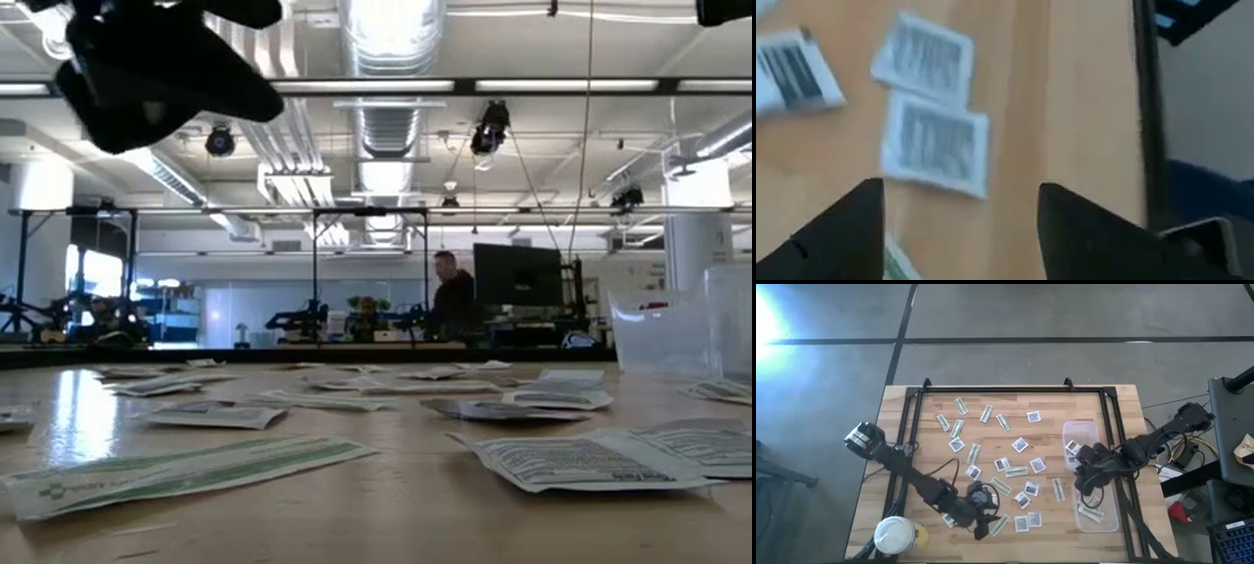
From where the camera stands, is the point at (1189, 76) or the point at (1020, 47) closer?
[A] the point at (1020, 47) [B] the point at (1189, 76)
Answer:
A
quick q: the point at (1121, 257) farther from cam than the point at (1114, 187)?
[A] Yes [B] No
Answer:
B
what is distance of the point at (1069, 39) to the camera
[A] 0.339 m [B] 0.508 m
Answer:
A
